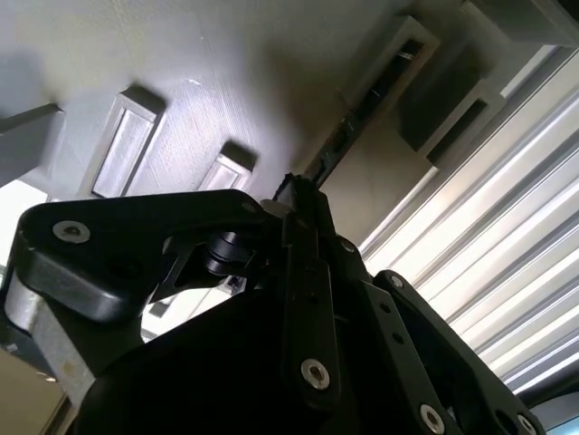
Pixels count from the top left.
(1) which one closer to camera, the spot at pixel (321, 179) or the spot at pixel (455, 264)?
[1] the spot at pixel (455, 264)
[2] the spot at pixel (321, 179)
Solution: 2
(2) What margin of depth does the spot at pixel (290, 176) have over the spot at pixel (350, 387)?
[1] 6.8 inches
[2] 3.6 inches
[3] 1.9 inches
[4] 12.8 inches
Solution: 2
